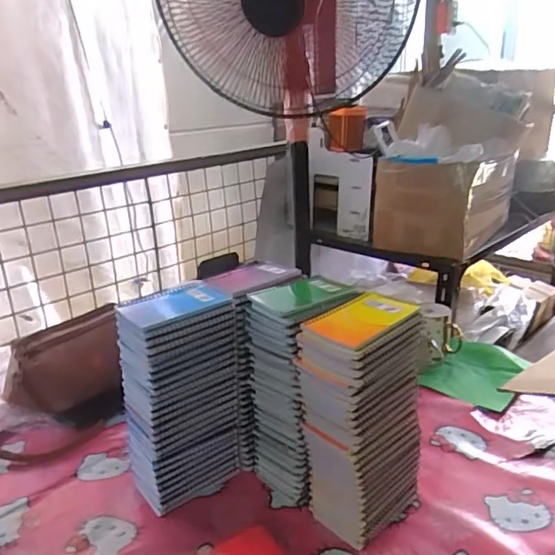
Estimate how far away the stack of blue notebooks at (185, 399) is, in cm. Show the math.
Opposite edges: (172, 289), (193, 498)
Physical span ≈ 29.5 cm
Apparent span = sqrt((193 - 172)^2 + (498 - 289)^2) = 210 px
Focal length ≈ 520 px
Depth = focal length * physical span / apparent span = 520 * 29.5 / 210 = 73.0 cm
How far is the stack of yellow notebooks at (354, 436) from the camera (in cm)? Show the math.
Opposite edges: (371, 291), (355, 549)
Physical span ≈ 33.1 cm
Apparent span = sqrt((371 - 355)^2 + (549 - 291)^2) = 258 px
Depth = focal length * physical span / apparent span = 520 * 33.1 / 258 = 66.7 cm
